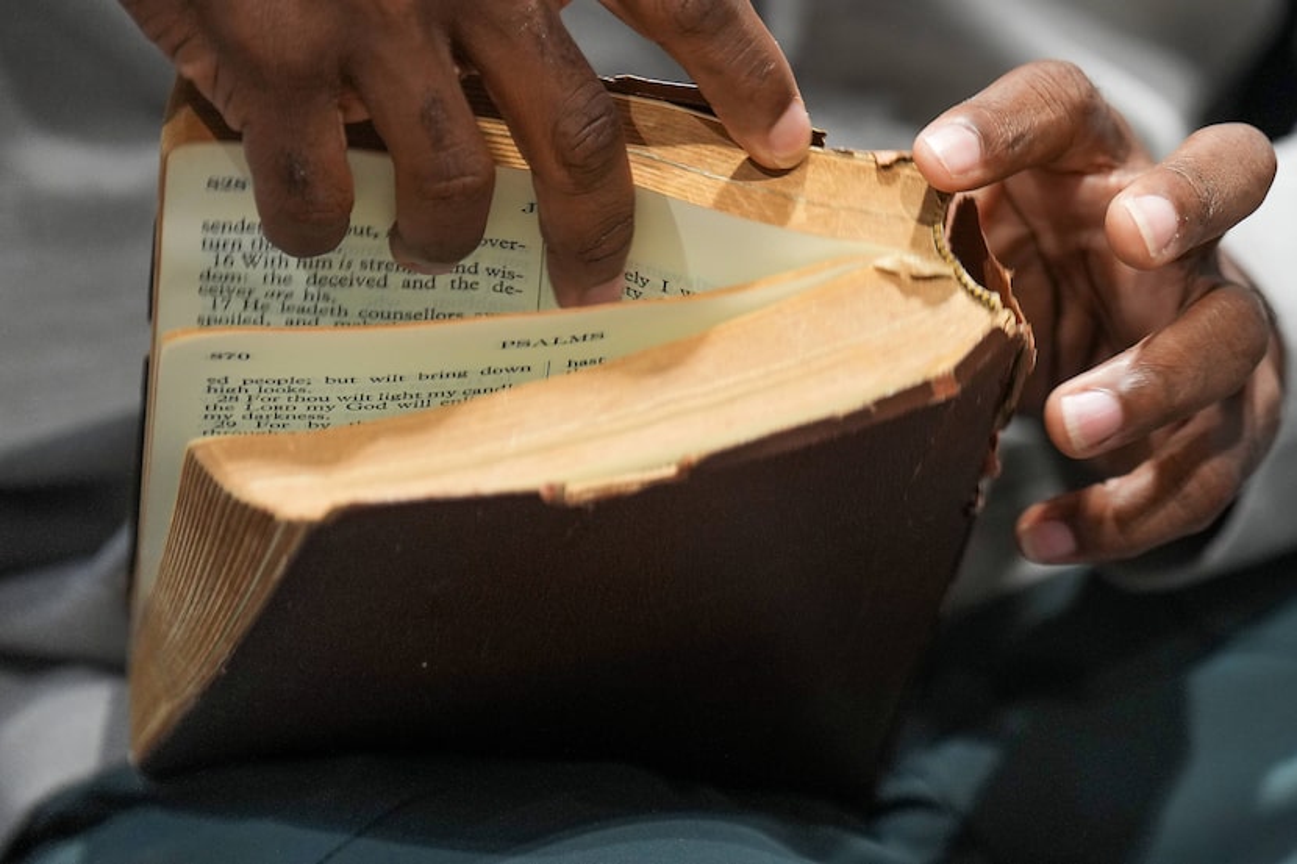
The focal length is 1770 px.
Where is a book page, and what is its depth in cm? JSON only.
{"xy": [393, 311], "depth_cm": 31.0}
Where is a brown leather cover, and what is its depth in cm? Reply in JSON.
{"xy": [628, 614], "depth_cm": 30.1}
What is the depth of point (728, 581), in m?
0.30
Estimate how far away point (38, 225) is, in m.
0.41
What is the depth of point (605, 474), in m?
0.26
